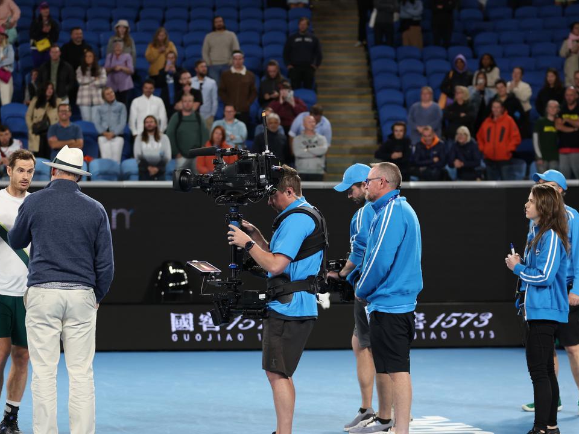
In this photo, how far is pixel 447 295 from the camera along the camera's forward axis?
1260 centimetres

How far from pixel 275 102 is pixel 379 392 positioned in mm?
7983

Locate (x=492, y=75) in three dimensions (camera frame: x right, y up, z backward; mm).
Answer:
(3574, 2491, -15870)

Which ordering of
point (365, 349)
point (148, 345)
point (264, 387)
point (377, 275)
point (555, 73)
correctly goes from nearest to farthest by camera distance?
point (377, 275) < point (365, 349) < point (264, 387) < point (148, 345) < point (555, 73)

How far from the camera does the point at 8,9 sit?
52.8 feet

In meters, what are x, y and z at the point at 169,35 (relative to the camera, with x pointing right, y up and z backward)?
(-2.33, 3.53, -17.42)

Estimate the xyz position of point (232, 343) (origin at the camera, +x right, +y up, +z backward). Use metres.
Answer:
(-0.77, -1.72, -12.21)

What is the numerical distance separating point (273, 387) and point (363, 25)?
13.5 metres

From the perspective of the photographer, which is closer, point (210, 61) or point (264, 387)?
point (264, 387)

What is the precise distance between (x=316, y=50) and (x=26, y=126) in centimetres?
529

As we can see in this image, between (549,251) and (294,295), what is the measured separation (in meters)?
2.09

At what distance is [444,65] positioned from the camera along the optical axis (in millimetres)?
16981

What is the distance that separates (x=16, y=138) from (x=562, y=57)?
1029 cm

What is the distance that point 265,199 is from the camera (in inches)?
468

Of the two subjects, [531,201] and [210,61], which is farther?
[210,61]

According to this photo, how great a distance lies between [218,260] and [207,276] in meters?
6.31

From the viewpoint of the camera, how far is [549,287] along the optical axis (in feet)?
22.5

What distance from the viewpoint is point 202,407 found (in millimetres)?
8438

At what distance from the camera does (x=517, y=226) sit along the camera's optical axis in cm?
1265

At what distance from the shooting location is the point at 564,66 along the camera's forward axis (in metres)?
17.1

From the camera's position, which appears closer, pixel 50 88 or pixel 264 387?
pixel 264 387

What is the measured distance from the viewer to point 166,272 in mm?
12118

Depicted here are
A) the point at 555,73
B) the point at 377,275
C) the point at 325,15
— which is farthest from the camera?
the point at 325,15
